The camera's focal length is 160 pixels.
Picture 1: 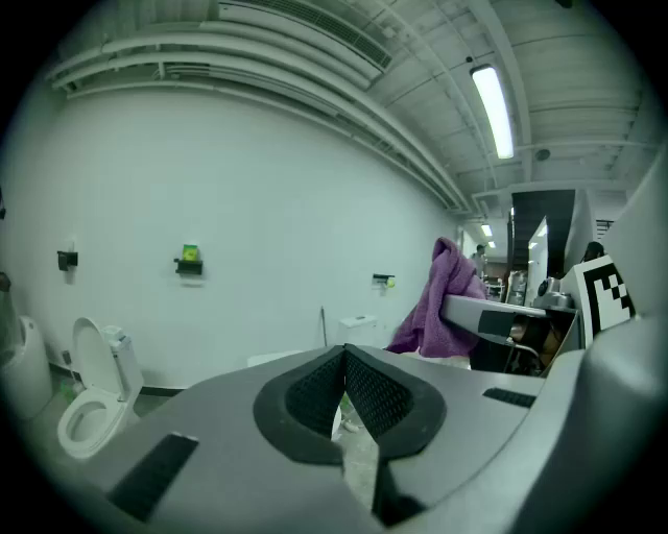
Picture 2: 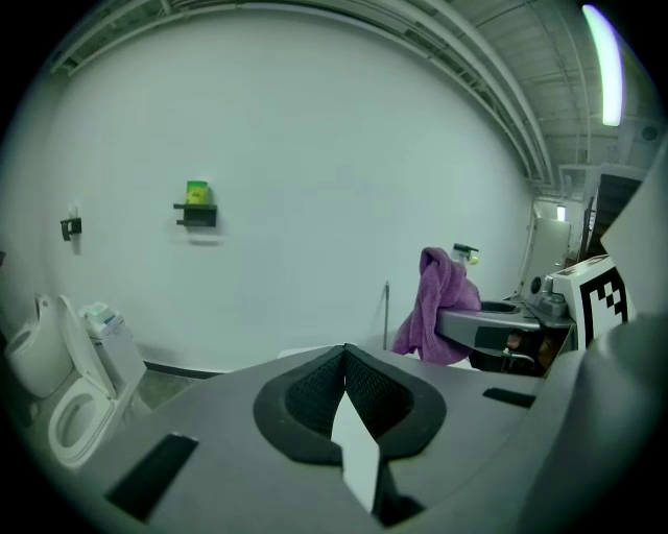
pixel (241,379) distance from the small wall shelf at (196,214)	80.0 cm
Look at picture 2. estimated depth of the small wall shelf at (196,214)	53.7 cm
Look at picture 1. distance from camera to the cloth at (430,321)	14.7 cm
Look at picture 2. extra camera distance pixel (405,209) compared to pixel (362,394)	80.8 cm
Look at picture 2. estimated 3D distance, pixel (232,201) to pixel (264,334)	74.0 cm
